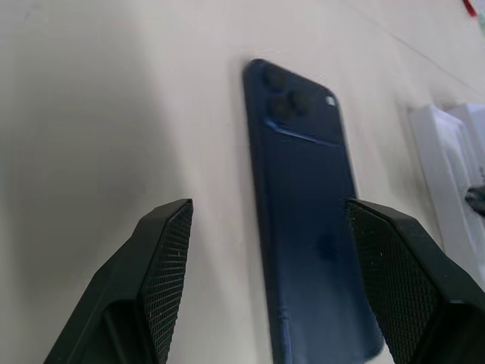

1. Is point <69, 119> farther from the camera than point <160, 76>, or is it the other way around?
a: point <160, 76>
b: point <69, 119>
a
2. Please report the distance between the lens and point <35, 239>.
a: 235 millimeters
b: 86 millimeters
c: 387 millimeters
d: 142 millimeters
b
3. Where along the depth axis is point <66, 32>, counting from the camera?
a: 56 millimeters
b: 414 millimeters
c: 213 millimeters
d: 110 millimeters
d
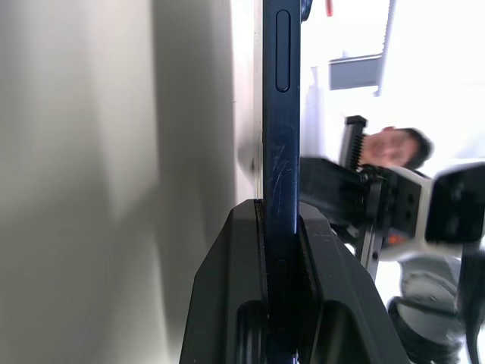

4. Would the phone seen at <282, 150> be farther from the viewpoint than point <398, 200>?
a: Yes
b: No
b
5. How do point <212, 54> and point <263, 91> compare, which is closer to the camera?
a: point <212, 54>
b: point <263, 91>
b
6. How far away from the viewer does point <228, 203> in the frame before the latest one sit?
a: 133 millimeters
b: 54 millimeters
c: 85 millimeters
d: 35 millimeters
a
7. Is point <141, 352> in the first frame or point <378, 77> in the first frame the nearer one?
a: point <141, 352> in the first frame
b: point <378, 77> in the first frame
a
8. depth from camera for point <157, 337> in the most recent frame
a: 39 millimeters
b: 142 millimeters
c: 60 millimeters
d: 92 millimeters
d
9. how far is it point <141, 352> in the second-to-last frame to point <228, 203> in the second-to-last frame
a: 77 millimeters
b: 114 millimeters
a
